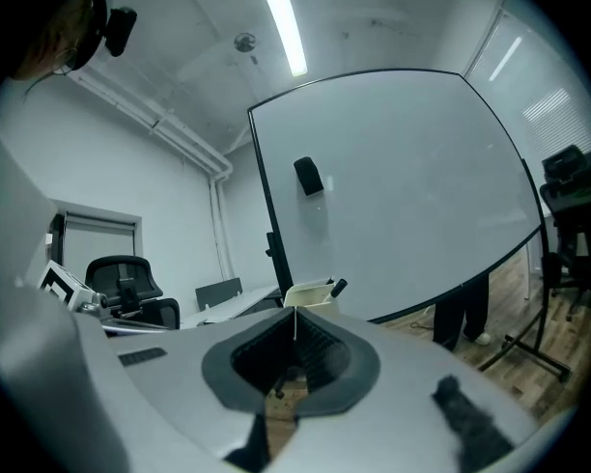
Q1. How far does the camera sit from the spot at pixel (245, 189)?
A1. about 240.5 centimeters

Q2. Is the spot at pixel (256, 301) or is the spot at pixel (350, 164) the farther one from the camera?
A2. the spot at pixel (256, 301)

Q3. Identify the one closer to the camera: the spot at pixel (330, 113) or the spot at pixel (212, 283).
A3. the spot at pixel (330, 113)

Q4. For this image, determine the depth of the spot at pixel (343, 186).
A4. about 38.1 centimeters

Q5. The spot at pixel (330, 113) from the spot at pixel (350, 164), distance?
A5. about 22.1 centimeters

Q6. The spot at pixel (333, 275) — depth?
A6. about 37.1 centimeters

